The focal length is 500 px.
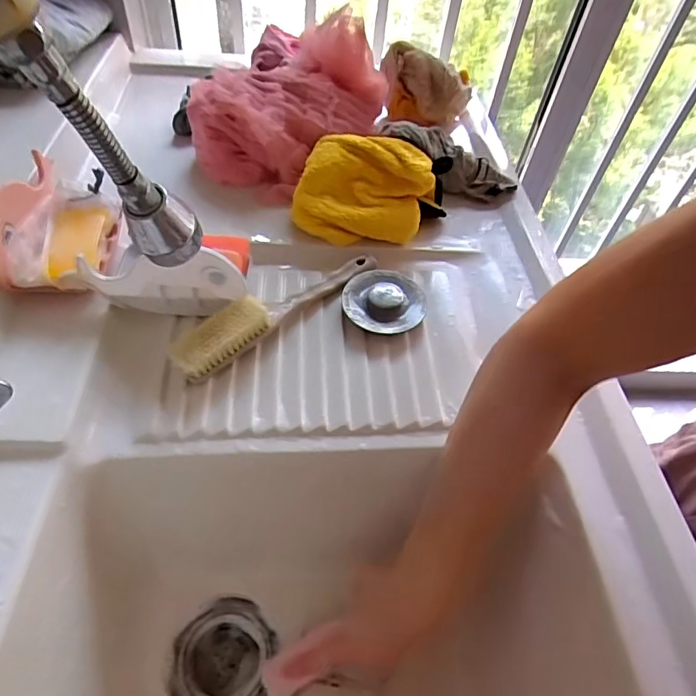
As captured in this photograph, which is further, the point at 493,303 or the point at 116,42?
the point at 116,42

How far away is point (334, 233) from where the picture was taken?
1.782ft

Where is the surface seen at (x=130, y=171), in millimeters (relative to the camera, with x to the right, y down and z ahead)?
(-115, -93, 263)

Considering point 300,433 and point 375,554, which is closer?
point 300,433

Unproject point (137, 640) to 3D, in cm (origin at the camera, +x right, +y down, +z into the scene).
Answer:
(-19.8, 27.5, 46.8)

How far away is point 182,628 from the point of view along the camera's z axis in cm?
48.9

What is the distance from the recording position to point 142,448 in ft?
1.352

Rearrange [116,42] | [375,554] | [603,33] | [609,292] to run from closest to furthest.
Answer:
1. [609,292]
2. [375,554]
3. [116,42]
4. [603,33]

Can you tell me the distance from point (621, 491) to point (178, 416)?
0.364 m

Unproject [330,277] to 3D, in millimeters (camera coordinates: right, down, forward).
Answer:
(-18, -73, 516)

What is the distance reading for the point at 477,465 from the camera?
1.230 feet

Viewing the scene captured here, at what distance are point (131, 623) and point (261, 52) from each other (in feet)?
2.366

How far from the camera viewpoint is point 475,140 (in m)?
0.720

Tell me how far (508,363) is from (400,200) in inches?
11.10

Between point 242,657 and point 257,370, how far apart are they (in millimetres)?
316

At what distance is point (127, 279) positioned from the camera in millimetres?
450

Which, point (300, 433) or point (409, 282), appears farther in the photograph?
point (409, 282)

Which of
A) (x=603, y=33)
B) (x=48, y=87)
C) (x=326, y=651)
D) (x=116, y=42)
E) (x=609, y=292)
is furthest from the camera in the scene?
(x=603, y=33)

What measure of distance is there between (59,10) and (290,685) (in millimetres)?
841

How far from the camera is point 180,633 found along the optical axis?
489 millimetres

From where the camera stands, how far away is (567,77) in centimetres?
94.0

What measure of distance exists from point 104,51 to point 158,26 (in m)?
0.150

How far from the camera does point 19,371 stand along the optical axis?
1.302ft
